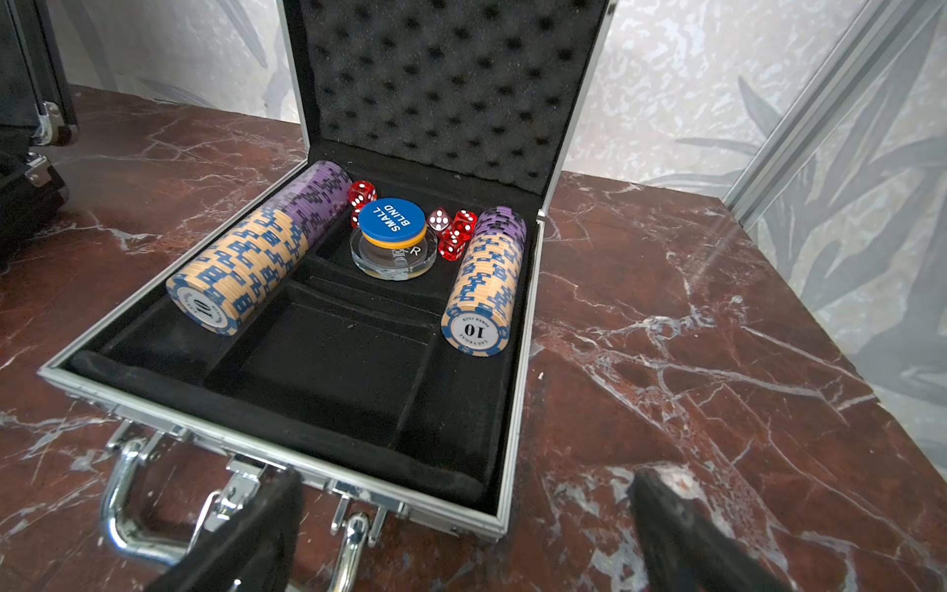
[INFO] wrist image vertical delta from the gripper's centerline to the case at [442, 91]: 10 cm up
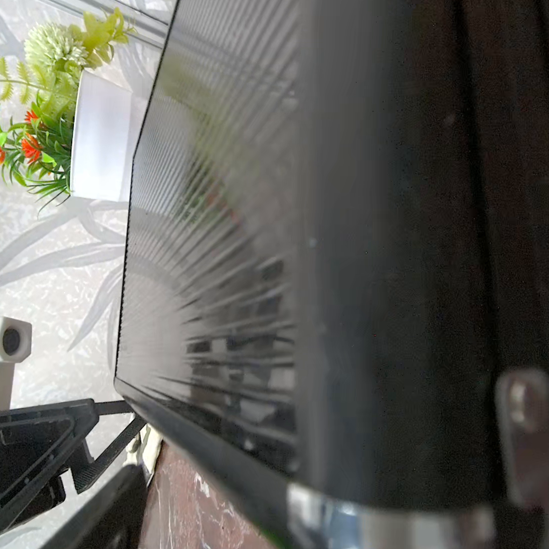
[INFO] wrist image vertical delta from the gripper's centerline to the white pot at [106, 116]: 8 cm up
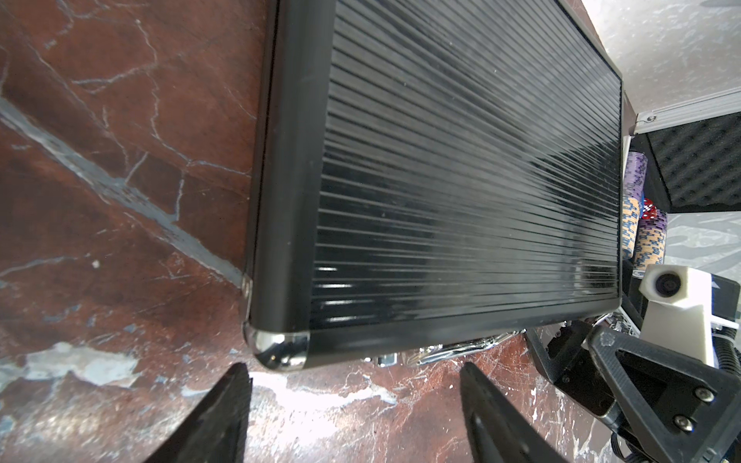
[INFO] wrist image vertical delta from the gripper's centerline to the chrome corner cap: 3 cm up
